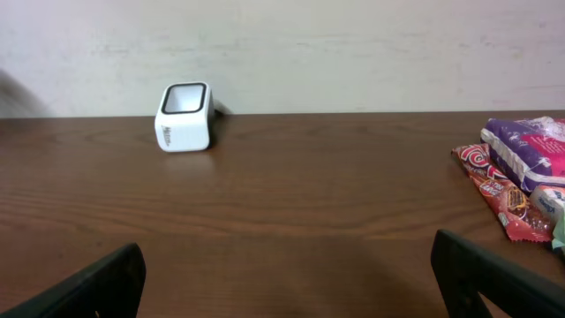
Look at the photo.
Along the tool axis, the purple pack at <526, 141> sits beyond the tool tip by 259 mm.
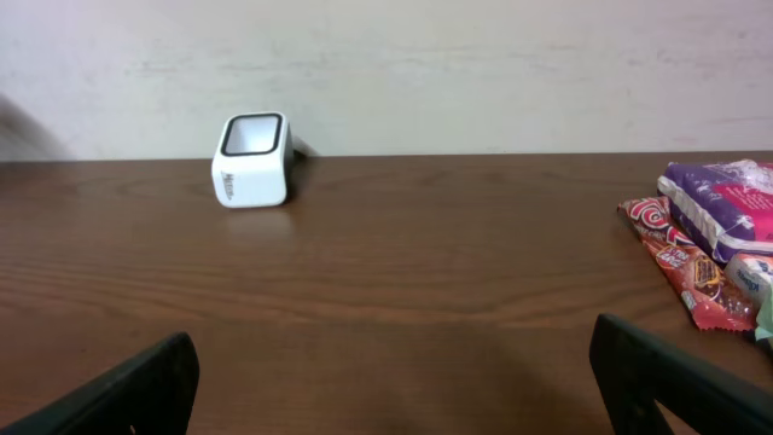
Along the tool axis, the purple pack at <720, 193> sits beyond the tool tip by 259 mm.
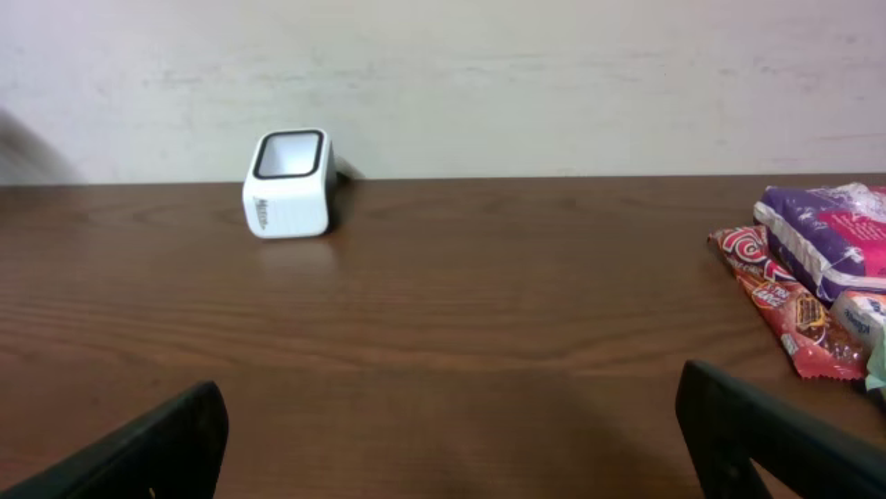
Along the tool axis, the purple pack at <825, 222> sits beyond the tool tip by 259 mm.
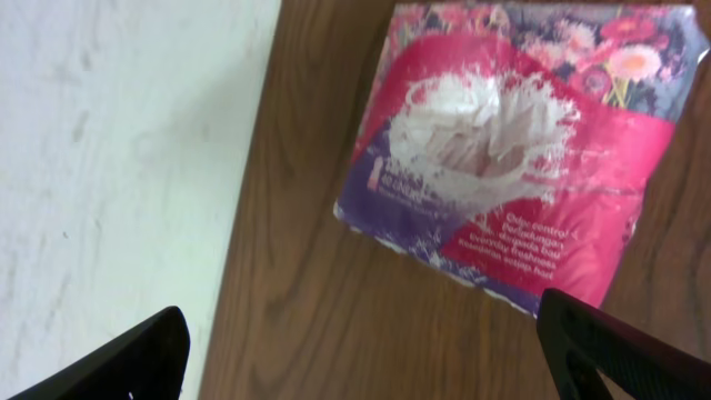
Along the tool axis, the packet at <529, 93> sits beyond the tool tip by 73 mm.
